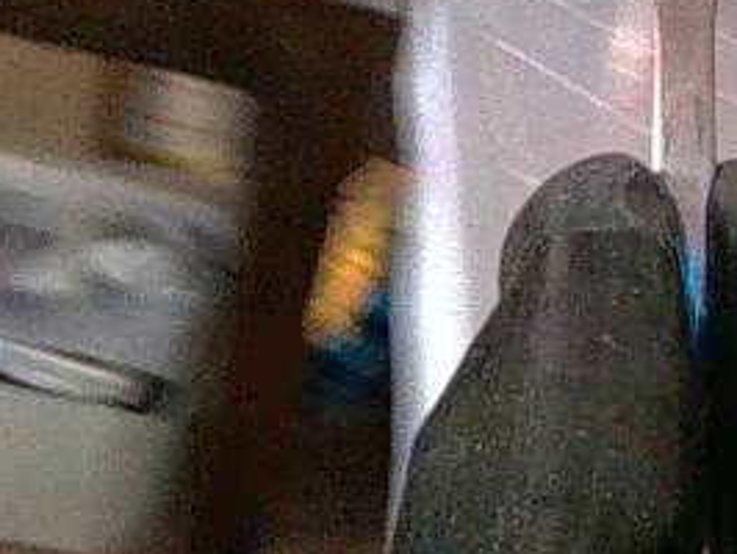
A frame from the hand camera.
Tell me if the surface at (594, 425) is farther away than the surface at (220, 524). no
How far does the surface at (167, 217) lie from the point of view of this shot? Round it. The camera is separated from the surface at (167, 217) by 119 cm.
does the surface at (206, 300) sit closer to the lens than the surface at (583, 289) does no
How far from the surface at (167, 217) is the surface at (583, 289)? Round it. Straight-line distance, the surface at (583, 289) to the surface at (167, 217): 114 cm.
